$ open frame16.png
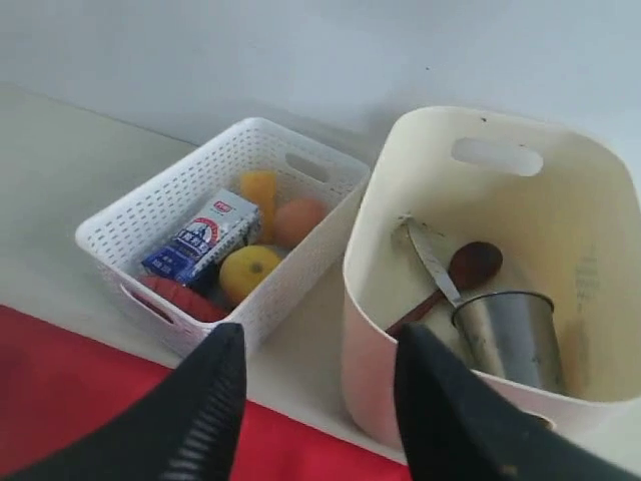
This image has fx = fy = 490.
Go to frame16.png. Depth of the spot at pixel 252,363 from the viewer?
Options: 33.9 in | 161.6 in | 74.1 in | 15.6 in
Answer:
15.6 in
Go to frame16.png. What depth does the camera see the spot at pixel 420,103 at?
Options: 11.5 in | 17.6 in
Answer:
17.6 in
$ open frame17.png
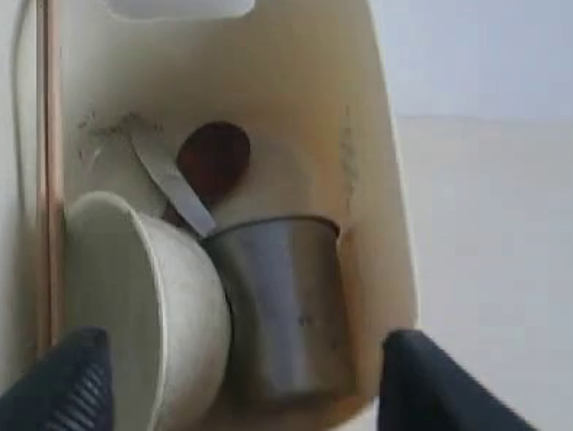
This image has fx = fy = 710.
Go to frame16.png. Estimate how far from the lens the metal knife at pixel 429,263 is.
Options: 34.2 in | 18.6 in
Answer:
18.6 in
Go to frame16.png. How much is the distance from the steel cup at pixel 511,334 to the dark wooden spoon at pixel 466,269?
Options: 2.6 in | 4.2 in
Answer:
4.2 in
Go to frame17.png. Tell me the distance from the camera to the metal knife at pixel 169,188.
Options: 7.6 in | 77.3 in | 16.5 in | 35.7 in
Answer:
16.5 in
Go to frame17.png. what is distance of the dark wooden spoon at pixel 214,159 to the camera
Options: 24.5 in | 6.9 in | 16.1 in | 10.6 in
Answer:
16.1 in
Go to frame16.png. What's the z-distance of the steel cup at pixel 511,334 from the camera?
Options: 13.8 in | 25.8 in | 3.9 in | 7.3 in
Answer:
13.8 in
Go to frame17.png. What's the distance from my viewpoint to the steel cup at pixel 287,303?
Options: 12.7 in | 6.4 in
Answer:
12.7 in
